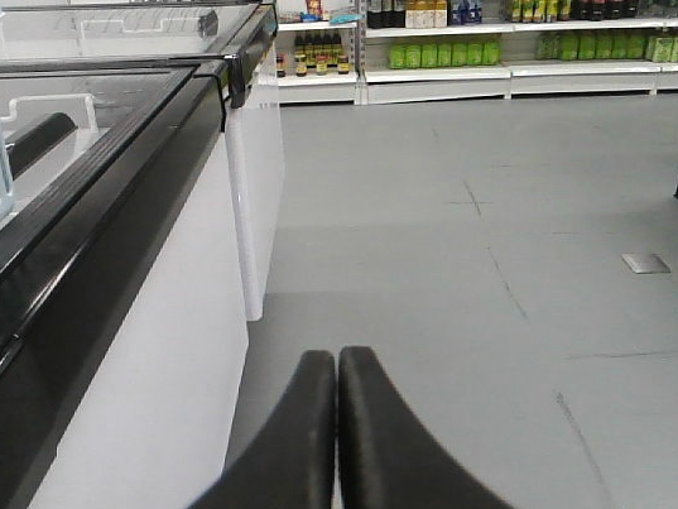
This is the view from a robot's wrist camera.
Of the point at (541, 284) and the point at (89, 491), the one with the larger depth is the point at (541, 284).
The depth of the point at (113, 495) is 0.49 m.
The direct distance between the point at (541, 284) and the point at (113, 495) works out to 1.67 m.
With the point at (654, 485) set to zero depth, the point at (592, 313) sits at 0.53 m.
